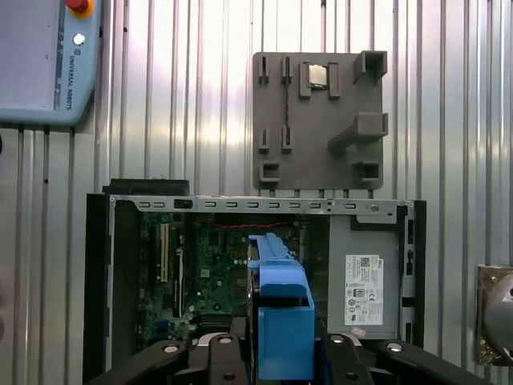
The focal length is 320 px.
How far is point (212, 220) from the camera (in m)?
0.485
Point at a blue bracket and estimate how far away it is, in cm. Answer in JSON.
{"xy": [285, 326], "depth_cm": 11.6}
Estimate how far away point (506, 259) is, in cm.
51.9
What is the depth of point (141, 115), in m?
0.506
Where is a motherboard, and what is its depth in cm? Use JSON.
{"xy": [209, 260], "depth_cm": 48.7}
